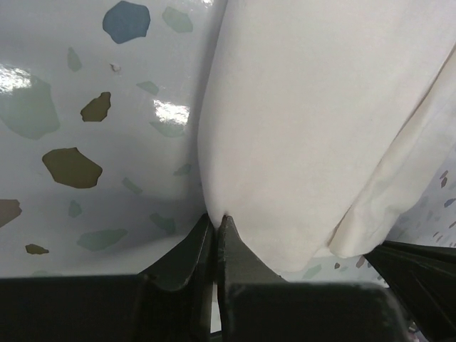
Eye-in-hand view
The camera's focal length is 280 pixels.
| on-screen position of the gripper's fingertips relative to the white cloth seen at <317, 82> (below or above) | below |
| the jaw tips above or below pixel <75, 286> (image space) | above |
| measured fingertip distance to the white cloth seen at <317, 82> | 0.086 m |
